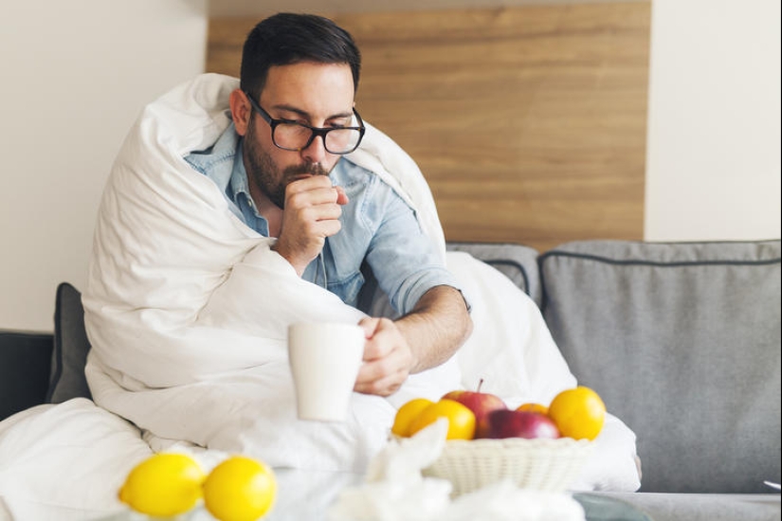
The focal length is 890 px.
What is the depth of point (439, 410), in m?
0.863
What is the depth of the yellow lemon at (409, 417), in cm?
92.3
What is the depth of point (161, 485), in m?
0.743
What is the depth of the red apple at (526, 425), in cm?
85.3
